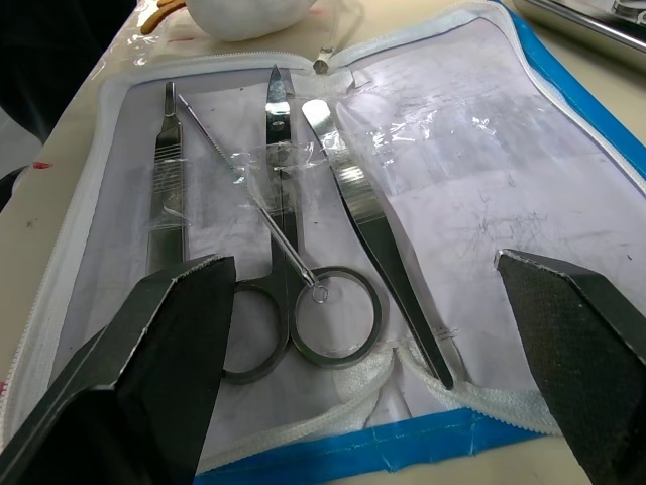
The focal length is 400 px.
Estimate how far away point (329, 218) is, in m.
0.127
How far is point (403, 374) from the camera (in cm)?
9.3
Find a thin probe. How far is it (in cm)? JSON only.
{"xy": [280, 235], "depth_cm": 12.0}
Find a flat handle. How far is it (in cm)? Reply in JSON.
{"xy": [167, 202], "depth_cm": 13.3}
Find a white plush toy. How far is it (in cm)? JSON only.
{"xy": [248, 15], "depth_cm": 18.7}
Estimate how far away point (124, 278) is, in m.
0.117
